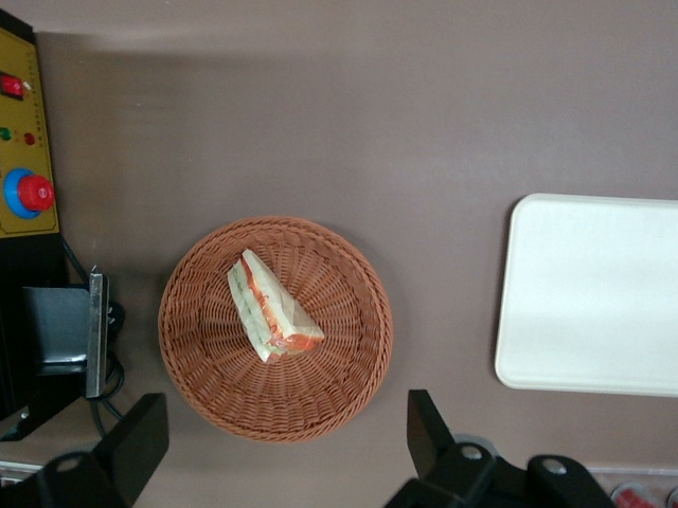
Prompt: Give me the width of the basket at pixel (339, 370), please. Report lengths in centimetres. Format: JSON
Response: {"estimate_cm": 29.1}

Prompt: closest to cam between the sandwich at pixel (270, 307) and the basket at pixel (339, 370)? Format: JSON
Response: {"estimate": "sandwich"}

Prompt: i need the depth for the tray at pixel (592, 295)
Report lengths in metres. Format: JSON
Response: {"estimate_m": 0.556}

